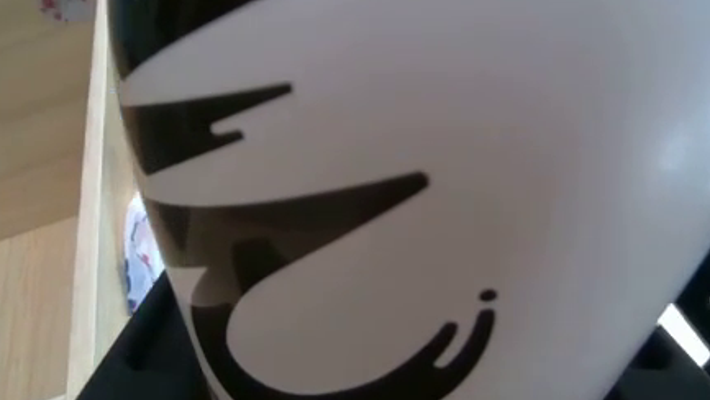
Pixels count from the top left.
deeper of pixel (63,245) and pixel (64,28): Pixel (63,245).
range to pixel (99,392): 2.9 inches.
pixel (63,245) to pixel (53,192) dist: 4.5 inches.
